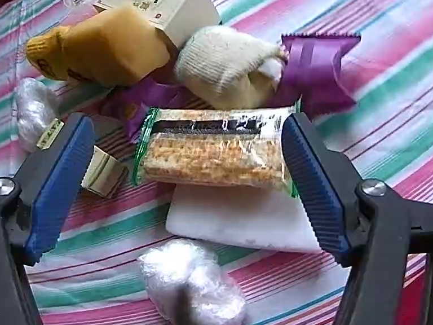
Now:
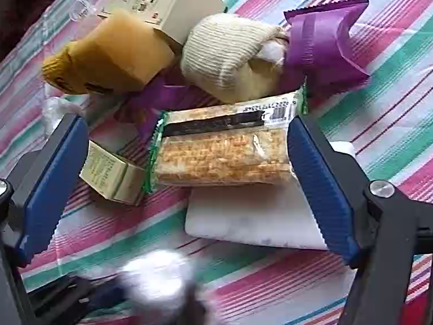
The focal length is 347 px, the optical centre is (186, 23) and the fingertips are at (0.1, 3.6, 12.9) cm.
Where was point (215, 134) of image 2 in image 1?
[210, 136]
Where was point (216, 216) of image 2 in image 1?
[201, 214]
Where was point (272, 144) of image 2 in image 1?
[267, 151]
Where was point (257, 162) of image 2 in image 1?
[252, 166]
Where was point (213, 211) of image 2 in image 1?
[199, 209]
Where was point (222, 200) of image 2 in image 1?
[209, 199]
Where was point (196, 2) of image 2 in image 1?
[199, 11]
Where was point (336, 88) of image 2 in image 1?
[325, 109]
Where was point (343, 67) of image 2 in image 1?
[335, 92]
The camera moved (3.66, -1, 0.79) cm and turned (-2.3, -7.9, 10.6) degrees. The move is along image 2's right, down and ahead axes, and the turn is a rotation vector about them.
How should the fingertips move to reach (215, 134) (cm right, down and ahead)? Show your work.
In image 1: (210, 136)
Lens distortion: small
Corrected for the turn = (210, 136) rotated by (2.3, 7.9, -10.6) degrees = (278, 112)
Shift in x = 278 - 215 = 63 px
Pixels from centre = 278 - 186 = 92 px
Depth = (focal length × move right - pixels from centre × move ahead) / shift = (347 × 3.66 - 92 × 0.79) / 63 = (1270.02 - 72.68) / 63 = 1197.34 / 63 = 19.0 cm
Right of the camera ≈ 1.6 cm
Down from the camera ≈ 6.3 cm
Offset = (right, down, depth) - fingertips = (1.6, 6.3, 19.0) - (0.1, 3.6, 12.9) = (1.5, 2.7, 6.1) cm
Is that point where the fingertips would close? no
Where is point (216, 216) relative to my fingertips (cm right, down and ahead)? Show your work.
In image 1: (201, 214)
Lens distortion: large, but it mostly cancels out here
Corrected for the turn = (201, 214) rotated by (2.3, 7.9, -10.6) degrees = (282, 190)
Shift in x = 282 - 216 = 66 px
Pixels from centre = 282 - 186 = 96 px
Depth = (focal length × move right - pixels from centre × move ahead) / shift = (347 × 3.66 - 96 × 0.79) / 66 = (1270.02 - 75.84) / 66 = 1194.18 / 66 = 18.1 cm
Right of the camera ≈ 1.7 cm
Down from the camera ≈ 11.3 cm
Offset = (right, down, depth) - fingertips = (1.7, 11.3, 18.1) - (0.1, 3.6, 12.9) = (1.6, 7.7, 5.2) cm
Is that point where the fingertips would close? no
